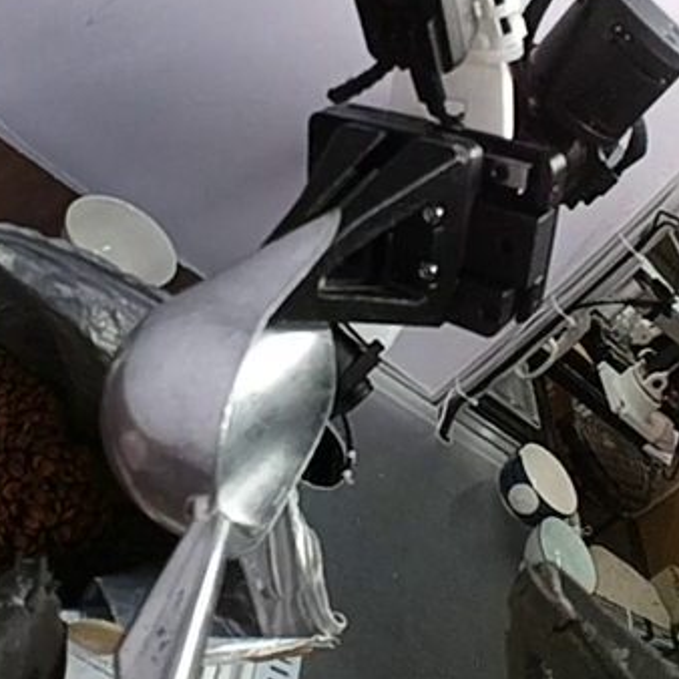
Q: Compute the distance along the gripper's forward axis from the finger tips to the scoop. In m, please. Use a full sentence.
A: The approach depth from the fingertips to the scoop is about 0.036 m.
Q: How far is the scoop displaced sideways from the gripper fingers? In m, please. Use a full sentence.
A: The sideways correction needed to align the end effector with the scoop is 0.013 m left.
